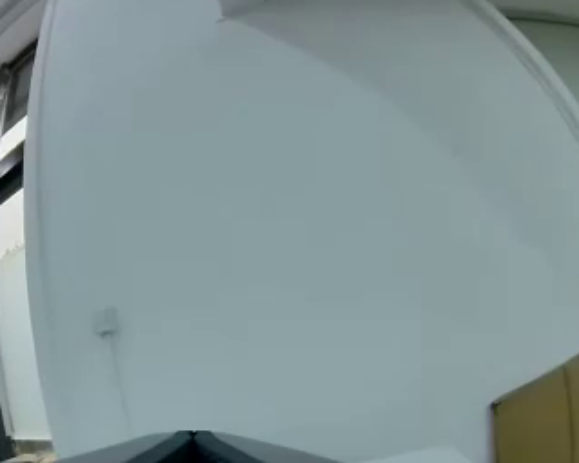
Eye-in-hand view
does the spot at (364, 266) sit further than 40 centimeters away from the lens Yes.
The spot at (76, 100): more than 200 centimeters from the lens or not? No.
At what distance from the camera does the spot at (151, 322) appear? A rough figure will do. About 72 centimeters.
